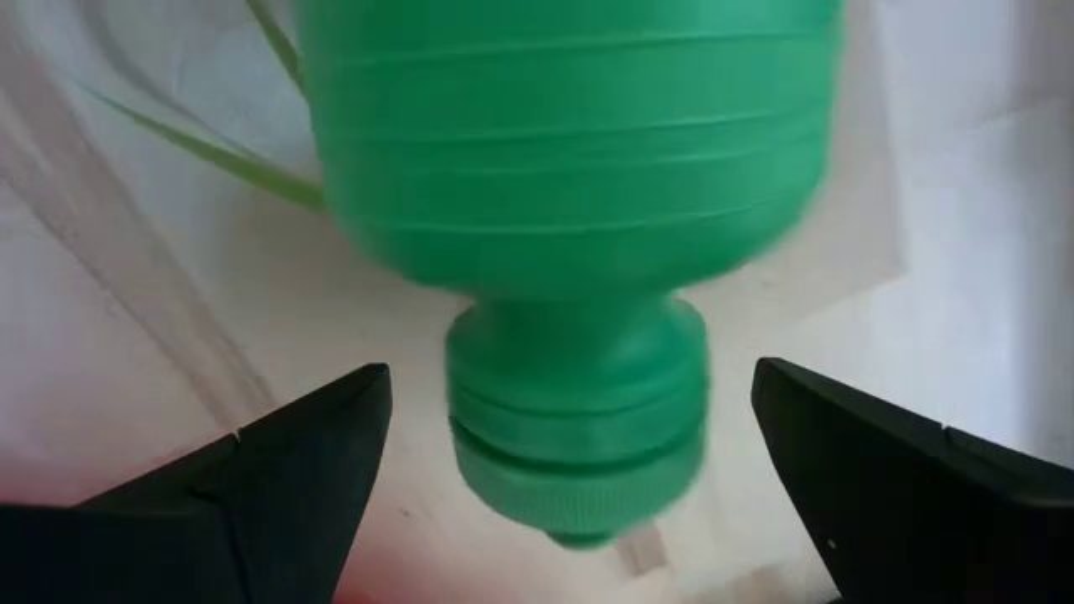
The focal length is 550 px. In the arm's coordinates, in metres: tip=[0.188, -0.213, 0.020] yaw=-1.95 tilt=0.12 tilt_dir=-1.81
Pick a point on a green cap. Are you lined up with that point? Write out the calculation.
Green cap: at (579, 443)
Spot straight below the gripper: (586, 395)
Gap right in the image ≈ -0.006 m
Gap up in the image ≈ 0.007 m, ignoring height (the point only appears below the landing spot because of the viewpoint)
Image right, in the arm's axes = (cos(yaw), sin(yaw)) = (cos(-1.95), sin(-1.95)) = (-0.370, -0.929)
Image up, in the arm's axes = (-sin(yaw), cos(yaw)) = (0.929, -0.370)
Move = gap right × image right + gap up × image up = -0.006 × (-0.370, -0.929) + 0.007 × (0.929, -0.370) = (0.009, 0.003) m
Target = tip + move = (0.188, -0.213) + (0.009, 0.003) = (0.197, -0.210) m
Distance to move = √(0.009² + 0.003²) = 0.009 m
Lined up (within 0.02 m)? 0.009 < 0.02, so yes
